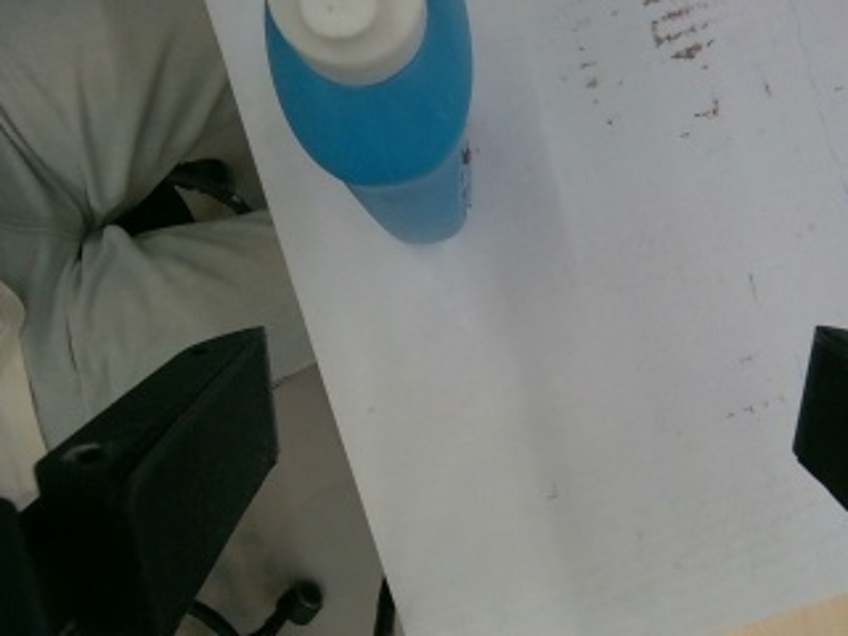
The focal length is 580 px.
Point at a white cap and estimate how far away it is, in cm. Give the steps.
Pixel: (356, 38)
Edge pixels: (290, 42), (420, 42)
Apparent span = 420 - 290 = 130 px
Actual span ≈ 2.7 cm
Depth = focal length · actual span / apparent span = 580 · 2.7 / 130 = 12.0 cm
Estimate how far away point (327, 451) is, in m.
0.957
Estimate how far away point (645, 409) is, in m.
0.317
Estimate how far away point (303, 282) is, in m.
0.309
